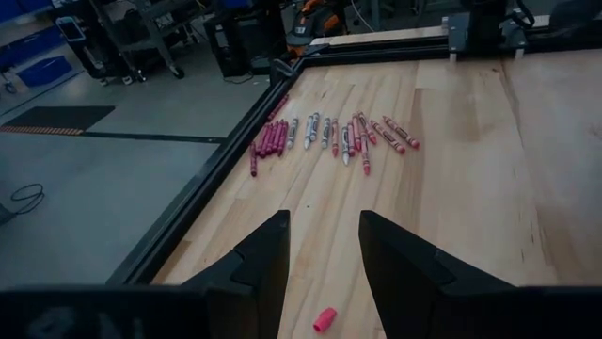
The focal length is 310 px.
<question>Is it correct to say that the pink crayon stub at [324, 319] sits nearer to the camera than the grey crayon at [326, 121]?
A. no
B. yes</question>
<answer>B. yes</answer>
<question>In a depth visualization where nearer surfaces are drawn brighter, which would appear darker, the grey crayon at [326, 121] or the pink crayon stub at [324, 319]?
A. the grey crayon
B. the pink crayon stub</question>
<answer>A. the grey crayon</answer>
